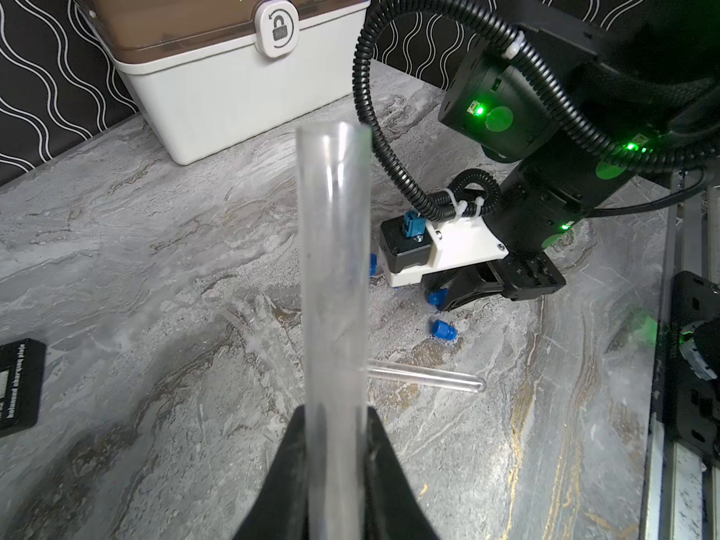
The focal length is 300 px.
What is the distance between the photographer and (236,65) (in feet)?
1.074

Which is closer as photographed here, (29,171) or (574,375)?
(574,375)

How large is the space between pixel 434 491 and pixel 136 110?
613 millimetres

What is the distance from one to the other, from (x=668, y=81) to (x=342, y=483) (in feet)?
0.741

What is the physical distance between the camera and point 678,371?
32.4 cm

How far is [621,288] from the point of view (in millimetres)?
376

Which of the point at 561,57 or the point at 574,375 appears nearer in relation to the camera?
the point at 561,57

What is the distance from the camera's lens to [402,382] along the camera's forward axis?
0.292 m

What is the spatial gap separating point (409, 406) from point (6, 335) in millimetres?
377

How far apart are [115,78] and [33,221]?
23.1 centimetres

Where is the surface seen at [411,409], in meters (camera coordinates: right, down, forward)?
(0.045, 0.117, 0.282)

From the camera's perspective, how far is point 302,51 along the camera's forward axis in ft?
1.225

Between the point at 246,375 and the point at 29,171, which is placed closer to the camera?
the point at 246,375

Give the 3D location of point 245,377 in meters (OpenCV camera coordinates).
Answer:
(-0.106, 0.091, 0.274)

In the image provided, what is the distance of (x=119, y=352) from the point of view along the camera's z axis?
0.270 m

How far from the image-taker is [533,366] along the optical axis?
0.316 metres

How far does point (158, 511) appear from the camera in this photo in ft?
0.732
